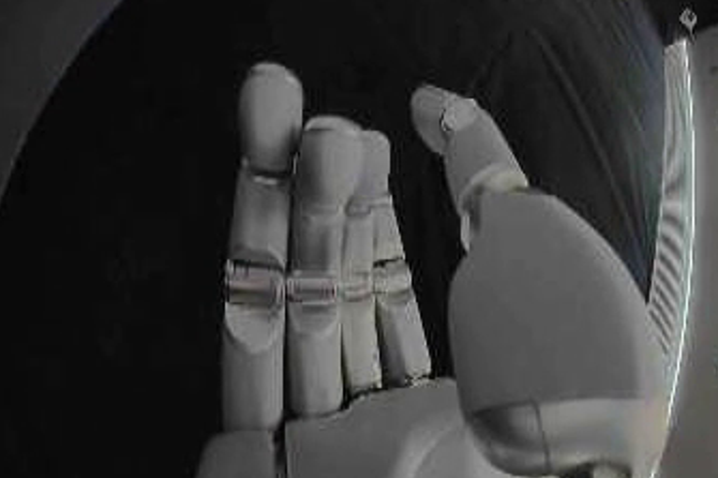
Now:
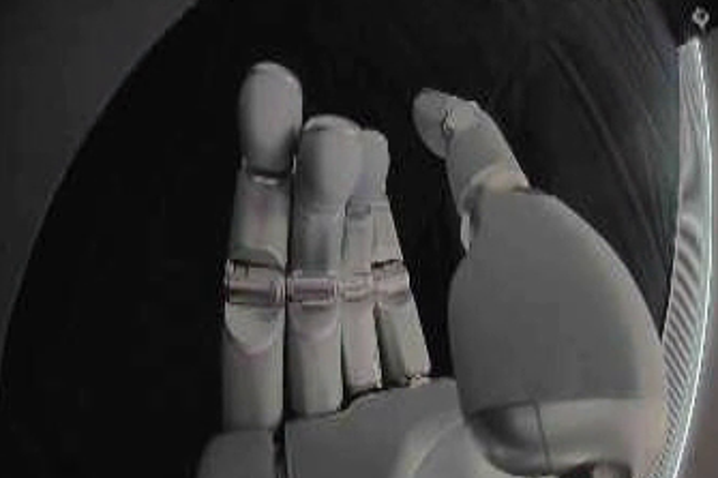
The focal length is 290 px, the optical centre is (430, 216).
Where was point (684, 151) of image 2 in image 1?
[668, 149]
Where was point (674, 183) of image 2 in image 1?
[657, 181]
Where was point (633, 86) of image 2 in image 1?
[618, 82]
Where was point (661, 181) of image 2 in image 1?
[644, 179]
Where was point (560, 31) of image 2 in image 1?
[544, 21]
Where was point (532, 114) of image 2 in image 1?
[512, 103]
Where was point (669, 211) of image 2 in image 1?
[652, 209]
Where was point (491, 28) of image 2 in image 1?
[473, 15]
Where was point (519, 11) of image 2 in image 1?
[503, 0]
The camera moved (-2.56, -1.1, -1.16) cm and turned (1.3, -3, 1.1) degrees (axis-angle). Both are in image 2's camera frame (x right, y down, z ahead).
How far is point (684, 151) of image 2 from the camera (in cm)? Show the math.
In image 1: (668, 149)
Lens distortion: too large to triangulate
Depth ≈ 161.9 cm
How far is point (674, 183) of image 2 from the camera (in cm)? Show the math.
In image 1: (657, 181)
Lens distortion: too large to triangulate
Depth ≈ 151.6 cm
